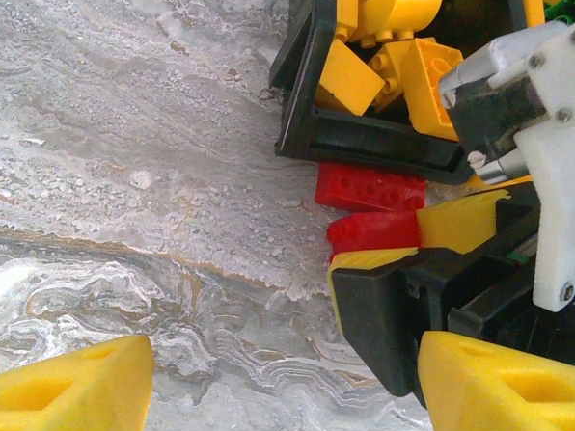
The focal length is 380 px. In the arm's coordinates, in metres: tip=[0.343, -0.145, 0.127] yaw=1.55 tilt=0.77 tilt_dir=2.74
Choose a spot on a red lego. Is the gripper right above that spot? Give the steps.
Red lego: at (347, 188)
Spot straight below the gripper: (212, 332)
Offset right in the picture ≈ 0.068 m
Offset up in the picture ≈ 0.076 m
Picture right, in the arm's axes = (cos(yaw), sin(yaw)) = (cos(1.55), sin(1.55)) = (0.021, 1.000)
Picture up, in the arm's axes = (-sin(yaw), cos(yaw)) = (-1.000, 0.021)
Move = offset right × picture right + offset up × picture up = 0.068 × (0.021, 1.000) + 0.076 × (-1.000, 0.021) = (-0.075, 0.070) m
Target = tip + move = (0.343, -0.145) + (-0.075, 0.070) = (0.268, -0.075) m
Distance to move = √((-0.075)² + 0.070²) = 0.103 m
Lined up (within 0.02 m)? 0.103 ≥ 0.02, so no
